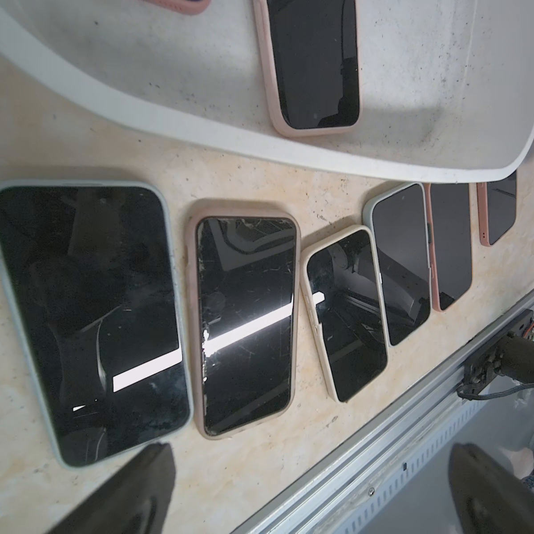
1. left or right of the gripper, the pink-cased phone at x=263, y=36?
(A) left
(B) right
A
2. From the hand camera, give the pink-cased phone at x=263, y=36's vertical offset from the gripper centerline.
(A) 13 centimetres up
(B) 13 centimetres down
A
3. How much more forward travel do the fingers need to be level with the pink-cased phone at x=263, y=36?
(A) 15 centimetres
(B) 106 centimetres
(C) 29 centimetres
(D) 56 centimetres
A
